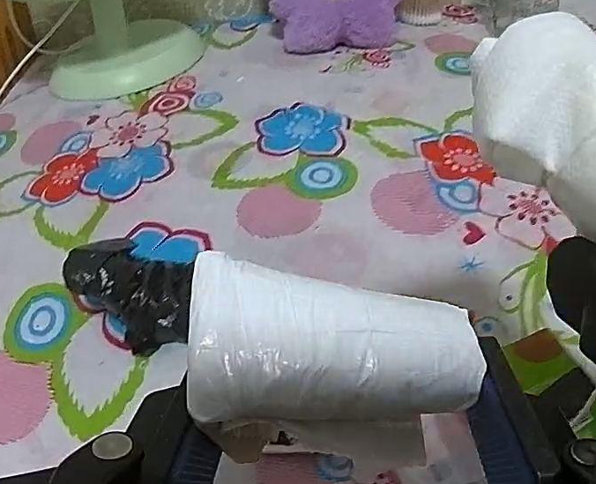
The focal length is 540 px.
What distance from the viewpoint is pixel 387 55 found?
50.8 centimetres

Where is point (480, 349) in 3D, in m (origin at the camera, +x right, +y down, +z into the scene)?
(0.036, 0.022, 0.103)

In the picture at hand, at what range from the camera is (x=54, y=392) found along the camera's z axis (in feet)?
0.822

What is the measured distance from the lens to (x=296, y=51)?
52.3cm

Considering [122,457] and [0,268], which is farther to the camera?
[0,268]

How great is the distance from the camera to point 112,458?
0.076 metres

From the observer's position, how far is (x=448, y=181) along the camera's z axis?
352 millimetres

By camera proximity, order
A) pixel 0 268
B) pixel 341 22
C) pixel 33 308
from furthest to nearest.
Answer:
pixel 341 22, pixel 0 268, pixel 33 308

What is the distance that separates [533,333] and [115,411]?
20.0 cm

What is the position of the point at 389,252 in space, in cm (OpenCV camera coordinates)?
(5.2, 0.6, 30.8)

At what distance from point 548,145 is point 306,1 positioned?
46.1cm

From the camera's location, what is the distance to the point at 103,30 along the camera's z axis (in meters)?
0.504

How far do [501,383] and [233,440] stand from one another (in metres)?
0.050

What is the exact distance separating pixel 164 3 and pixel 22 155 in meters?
0.294

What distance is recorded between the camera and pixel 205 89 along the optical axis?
481mm

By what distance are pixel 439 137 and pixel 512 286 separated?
0.155m

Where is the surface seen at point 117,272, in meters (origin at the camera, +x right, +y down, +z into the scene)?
(-0.089, 0.016, 0.257)

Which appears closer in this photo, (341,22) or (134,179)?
(134,179)

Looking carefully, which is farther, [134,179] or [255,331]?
[134,179]

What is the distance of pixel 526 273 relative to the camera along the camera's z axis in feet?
0.932

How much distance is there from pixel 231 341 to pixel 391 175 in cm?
28.8

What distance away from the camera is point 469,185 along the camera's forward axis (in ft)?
1.138

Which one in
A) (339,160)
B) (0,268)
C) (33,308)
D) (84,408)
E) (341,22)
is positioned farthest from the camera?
(341,22)
